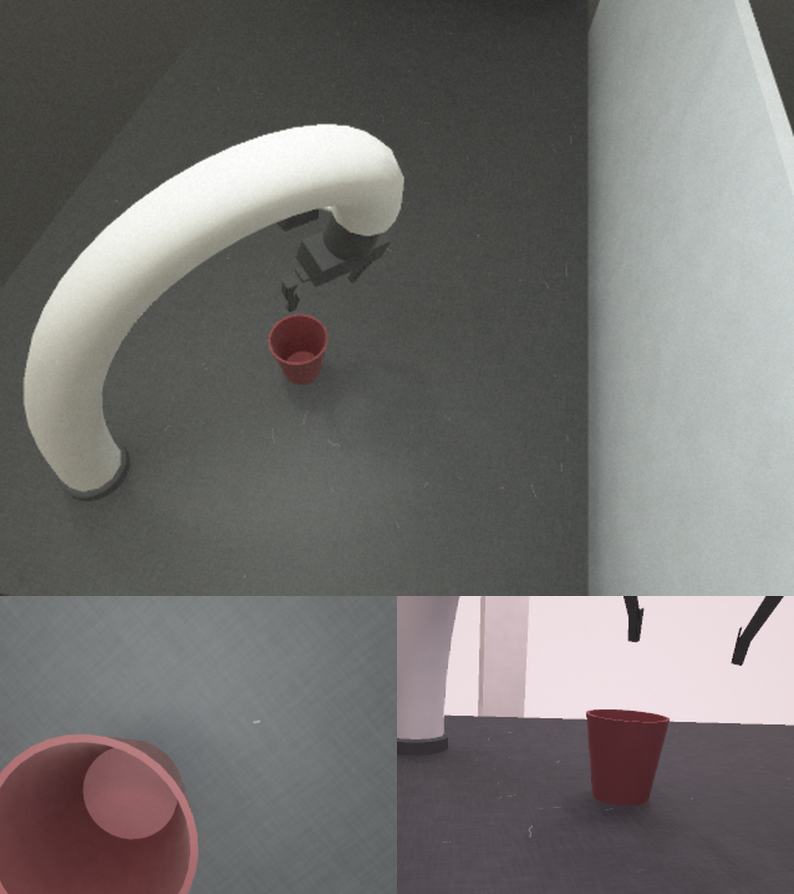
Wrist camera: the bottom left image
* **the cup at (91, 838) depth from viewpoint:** 0.25 metres
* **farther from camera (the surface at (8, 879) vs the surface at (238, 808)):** the surface at (238, 808)
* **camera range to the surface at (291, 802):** 0.26 metres
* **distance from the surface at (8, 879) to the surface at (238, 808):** 0.13 metres
